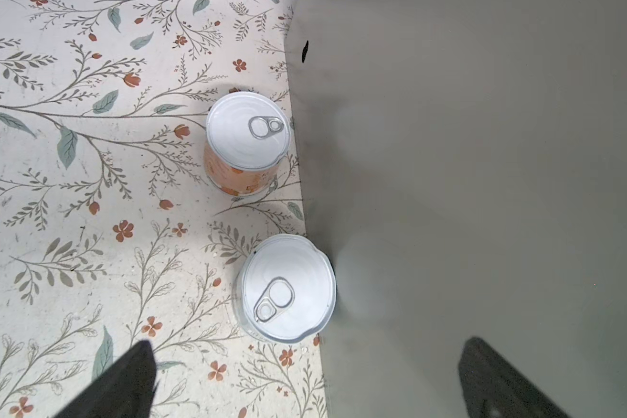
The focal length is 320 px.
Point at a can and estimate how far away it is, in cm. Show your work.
Position in the image: (248, 134)
Edges: (206, 141), (288, 146)
Size in the image = sqrt((288 - 206)^2 + (146 - 141)^2) = 82 px
Physical size: about 7.1 cm
Depth = focal length * physical size / size in the image = 320 * 7.1 / 82 = 27.7 cm
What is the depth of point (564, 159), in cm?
10.3
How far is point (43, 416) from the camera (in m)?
0.221
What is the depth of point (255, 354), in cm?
27.4
